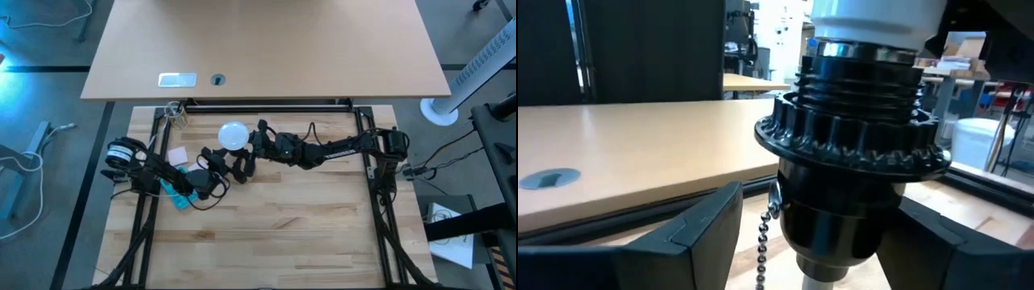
Answer this for the image: point (x=564, y=183) closer to the camera than point (x=712, y=215)?
A. Yes
B. No
B
Could you check which is nearer to the camera, point (x=967, y=102) or point (x=688, y=271)?
A. point (x=688, y=271)
B. point (x=967, y=102)
A
Estimate the camera's range to point (x=826, y=138).
A. 121 mm
B. 73 mm
B
How far is point (x=564, y=183) away from point (x=826, y=138)?
A. 490 mm
B. 111 mm
C. 53 mm
D. 233 mm
A
distance from camera to point (x=732, y=18)?
A. 20732 mm
B. 2679 mm
C. 10482 mm
D. 5299 mm
B
